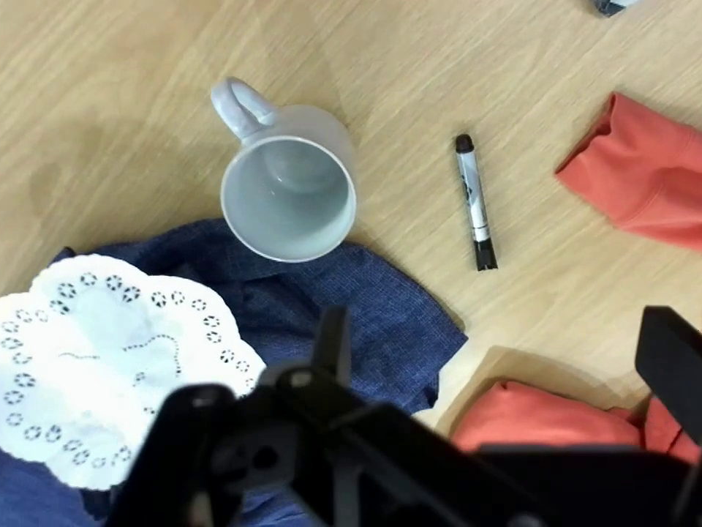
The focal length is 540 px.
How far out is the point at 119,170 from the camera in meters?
0.479

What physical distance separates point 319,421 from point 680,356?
0.306 feet

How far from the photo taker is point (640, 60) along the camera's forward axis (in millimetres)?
430

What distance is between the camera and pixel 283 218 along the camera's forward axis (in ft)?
1.383

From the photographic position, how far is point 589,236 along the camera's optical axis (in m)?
0.502

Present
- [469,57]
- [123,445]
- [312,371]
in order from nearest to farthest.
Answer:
[312,371] < [469,57] < [123,445]

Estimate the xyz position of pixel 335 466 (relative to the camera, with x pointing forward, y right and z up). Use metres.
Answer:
(0.097, -0.003, -0.036)

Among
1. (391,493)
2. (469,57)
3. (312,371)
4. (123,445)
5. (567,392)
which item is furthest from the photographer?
(567,392)

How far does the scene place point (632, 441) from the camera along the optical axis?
1.895 ft

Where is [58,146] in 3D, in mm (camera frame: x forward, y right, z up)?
(470, -243, 98)

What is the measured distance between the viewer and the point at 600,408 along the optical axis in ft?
1.954

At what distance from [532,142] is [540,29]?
9.1 centimetres

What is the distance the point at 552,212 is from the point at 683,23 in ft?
0.600

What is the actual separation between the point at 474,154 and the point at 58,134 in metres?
0.351

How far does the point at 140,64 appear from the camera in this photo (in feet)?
1.442

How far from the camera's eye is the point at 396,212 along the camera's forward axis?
19.42 inches

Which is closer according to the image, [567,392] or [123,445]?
[123,445]

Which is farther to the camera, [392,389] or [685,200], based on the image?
[392,389]

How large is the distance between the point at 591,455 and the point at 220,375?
411mm

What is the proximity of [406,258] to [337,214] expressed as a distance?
13.4 centimetres

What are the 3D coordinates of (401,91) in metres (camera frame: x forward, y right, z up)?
(0.445, 0.043, 0.143)

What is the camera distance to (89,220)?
0.500 metres
